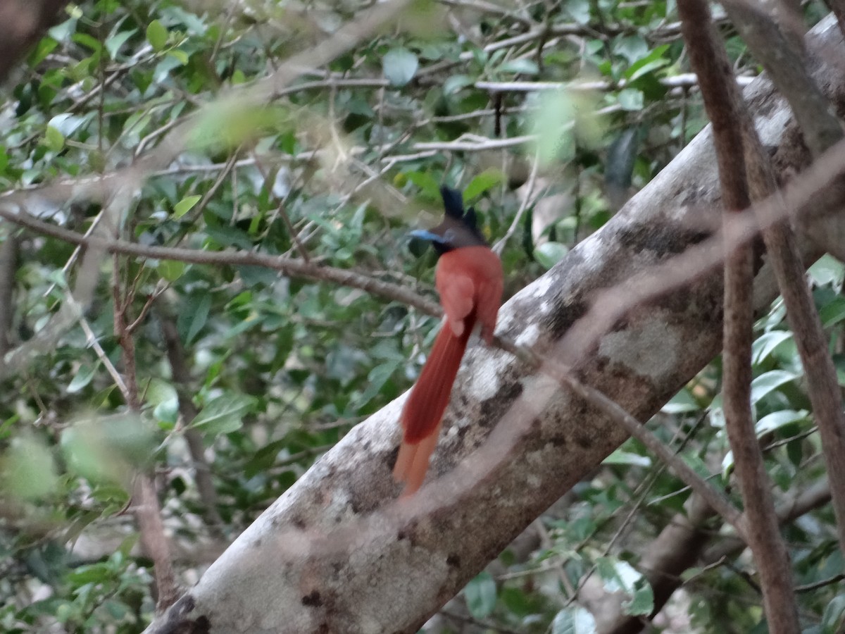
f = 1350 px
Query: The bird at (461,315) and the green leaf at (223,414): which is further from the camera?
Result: the green leaf
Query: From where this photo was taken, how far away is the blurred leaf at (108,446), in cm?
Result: 72.0 cm
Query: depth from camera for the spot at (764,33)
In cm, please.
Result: 65.2 cm
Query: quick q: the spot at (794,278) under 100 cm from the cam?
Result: yes
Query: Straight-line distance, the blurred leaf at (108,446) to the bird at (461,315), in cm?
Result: 21.0 cm
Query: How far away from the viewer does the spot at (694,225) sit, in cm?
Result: 83.8 cm
